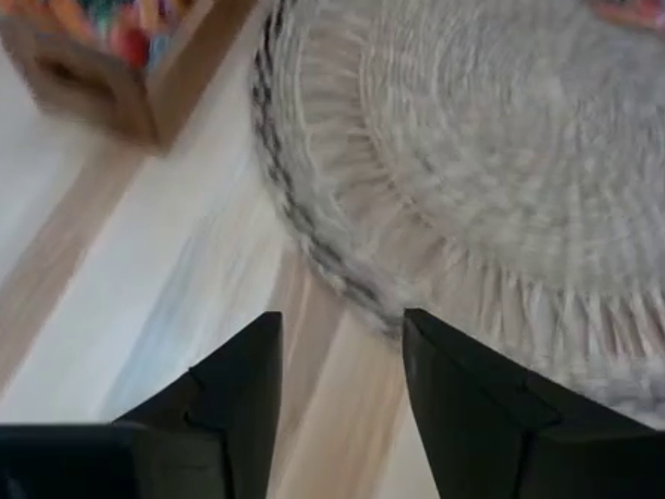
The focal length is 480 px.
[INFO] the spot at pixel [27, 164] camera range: 24.6 centimeters
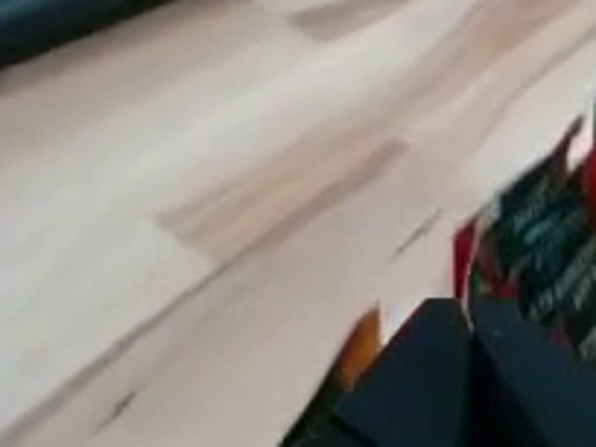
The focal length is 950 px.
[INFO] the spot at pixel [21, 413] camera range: 21.0 centimeters
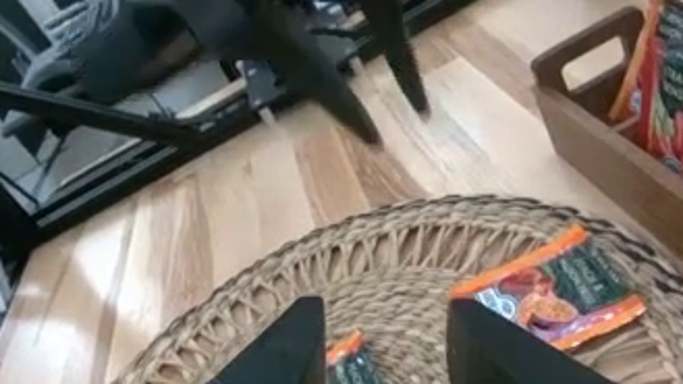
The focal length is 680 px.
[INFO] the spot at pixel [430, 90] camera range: 57.7 centimeters
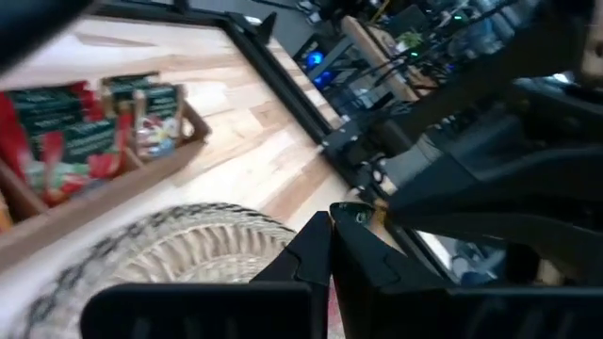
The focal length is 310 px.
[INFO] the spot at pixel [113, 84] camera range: 25.8 centimeters
